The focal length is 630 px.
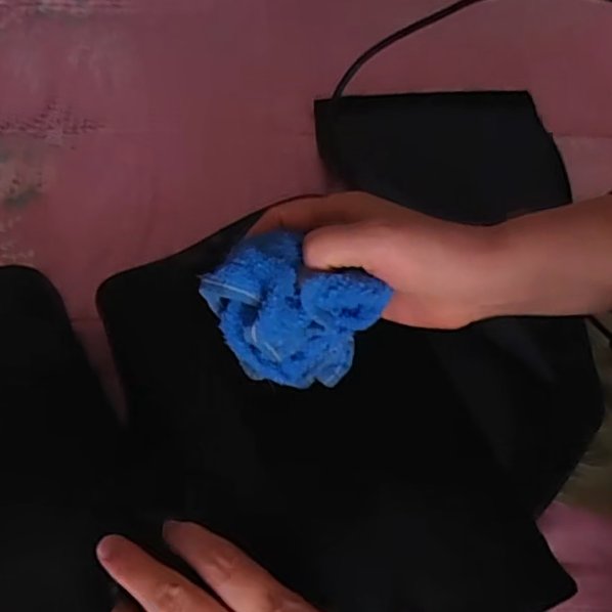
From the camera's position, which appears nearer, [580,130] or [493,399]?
[493,399]

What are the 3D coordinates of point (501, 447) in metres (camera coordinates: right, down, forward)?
(0.136, 0.098, 0.439)

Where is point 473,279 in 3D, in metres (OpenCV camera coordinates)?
(0.086, -0.013, 0.325)

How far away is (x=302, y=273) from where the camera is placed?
0.326 meters

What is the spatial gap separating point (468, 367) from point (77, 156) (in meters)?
0.461

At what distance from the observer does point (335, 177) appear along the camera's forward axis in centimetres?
71.4

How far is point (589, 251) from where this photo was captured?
33.3 centimetres

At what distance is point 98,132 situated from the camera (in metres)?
0.692

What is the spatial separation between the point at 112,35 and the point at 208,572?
2.531 feet

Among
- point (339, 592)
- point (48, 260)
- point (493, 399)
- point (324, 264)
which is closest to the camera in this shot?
point (324, 264)

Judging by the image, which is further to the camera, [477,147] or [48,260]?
[477,147]

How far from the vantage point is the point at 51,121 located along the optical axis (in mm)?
702

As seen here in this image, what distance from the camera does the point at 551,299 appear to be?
345mm

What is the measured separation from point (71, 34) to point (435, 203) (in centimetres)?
49.4

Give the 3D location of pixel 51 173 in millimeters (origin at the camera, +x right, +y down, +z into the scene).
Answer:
(-261, -136, 651)

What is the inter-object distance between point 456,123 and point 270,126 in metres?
0.204

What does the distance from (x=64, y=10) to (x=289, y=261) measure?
2.320 ft

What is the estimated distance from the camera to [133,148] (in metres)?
0.669

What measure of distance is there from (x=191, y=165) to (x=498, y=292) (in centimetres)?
44.0

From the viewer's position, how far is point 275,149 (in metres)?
0.699

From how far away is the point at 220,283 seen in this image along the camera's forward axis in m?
0.317

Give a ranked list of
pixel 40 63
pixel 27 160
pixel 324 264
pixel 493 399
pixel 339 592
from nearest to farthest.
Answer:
1. pixel 324 264
2. pixel 339 592
3. pixel 493 399
4. pixel 27 160
5. pixel 40 63

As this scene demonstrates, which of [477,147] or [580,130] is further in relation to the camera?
[580,130]
